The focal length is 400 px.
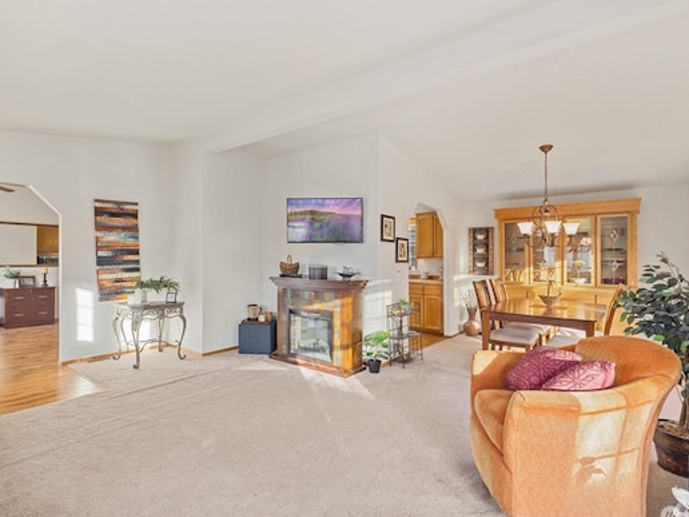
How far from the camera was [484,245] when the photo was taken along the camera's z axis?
258 inches

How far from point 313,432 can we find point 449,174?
4112 millimetres

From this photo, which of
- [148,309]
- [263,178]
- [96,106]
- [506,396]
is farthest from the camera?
[263,178]

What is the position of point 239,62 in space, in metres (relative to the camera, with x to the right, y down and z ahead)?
(-0.77, -1.44, 2.85)

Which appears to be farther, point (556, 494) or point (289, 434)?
point (289, 434)

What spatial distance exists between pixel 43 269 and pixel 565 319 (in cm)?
874

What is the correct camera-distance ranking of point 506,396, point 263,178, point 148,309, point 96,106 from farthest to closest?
point 263,178
point 148,309
point 96,106
point 506,396

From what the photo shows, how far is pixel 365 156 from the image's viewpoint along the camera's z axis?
463cm

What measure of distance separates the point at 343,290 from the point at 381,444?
6.05 ft

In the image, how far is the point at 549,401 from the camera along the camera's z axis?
1776mm

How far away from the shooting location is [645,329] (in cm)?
240

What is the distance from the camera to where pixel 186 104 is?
3.68 m

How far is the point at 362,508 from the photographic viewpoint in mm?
2035

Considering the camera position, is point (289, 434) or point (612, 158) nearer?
point (289, 434)

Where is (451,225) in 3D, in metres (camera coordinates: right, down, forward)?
(1.70, -0.54, 6.33)

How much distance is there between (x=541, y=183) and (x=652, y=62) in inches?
110

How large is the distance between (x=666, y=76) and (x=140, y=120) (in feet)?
15.6

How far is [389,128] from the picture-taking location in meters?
4.41

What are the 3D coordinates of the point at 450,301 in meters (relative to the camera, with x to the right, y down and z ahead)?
(1.65, 0.66, 6.23)

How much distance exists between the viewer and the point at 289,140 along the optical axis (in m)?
4.80

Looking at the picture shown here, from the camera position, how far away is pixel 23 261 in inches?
285

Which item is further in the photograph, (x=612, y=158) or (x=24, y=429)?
(x=612, y=158)

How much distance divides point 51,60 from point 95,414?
8.75 feet
